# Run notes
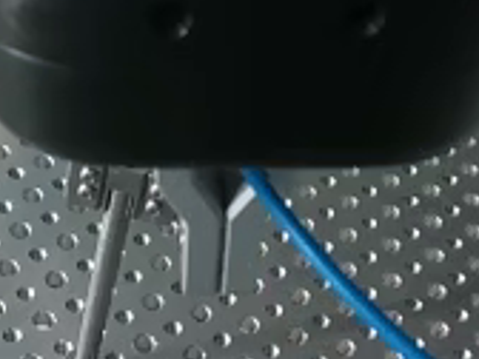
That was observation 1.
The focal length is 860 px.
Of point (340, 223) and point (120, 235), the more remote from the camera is point (340, 223).
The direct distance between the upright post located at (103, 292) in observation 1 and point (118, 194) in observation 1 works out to five centimetres.
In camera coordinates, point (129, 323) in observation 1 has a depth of thirty-four centimetres.
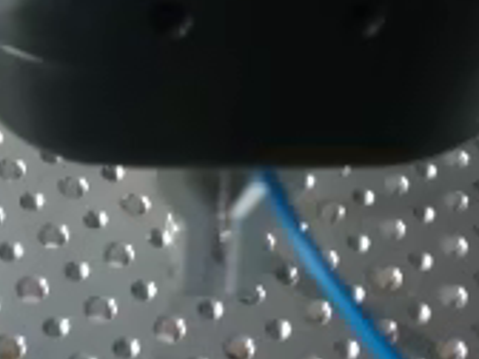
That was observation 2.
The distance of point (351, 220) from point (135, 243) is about seven centimetres.
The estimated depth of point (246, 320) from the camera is twenty-five centimetres.
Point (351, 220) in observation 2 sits twenty-eight centimetres from the camera.
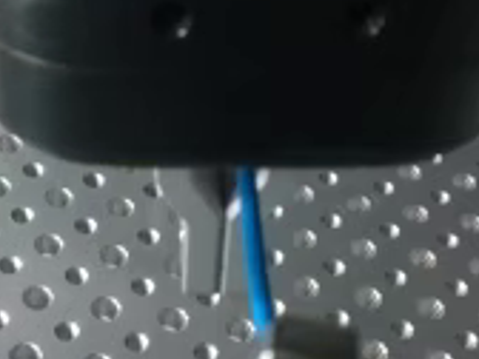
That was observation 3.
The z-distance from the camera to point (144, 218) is twenty-seven centimetres.
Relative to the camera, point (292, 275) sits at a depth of twenty-seven centimetres.
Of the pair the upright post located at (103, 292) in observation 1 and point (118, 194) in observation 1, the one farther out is the upright post located at (103, 292) in observation 1.
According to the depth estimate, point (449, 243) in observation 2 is twenty-eight centimetres from the camera.
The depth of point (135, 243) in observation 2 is twenty-five centimetres.
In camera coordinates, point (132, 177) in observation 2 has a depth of twenty-seven centimetres.
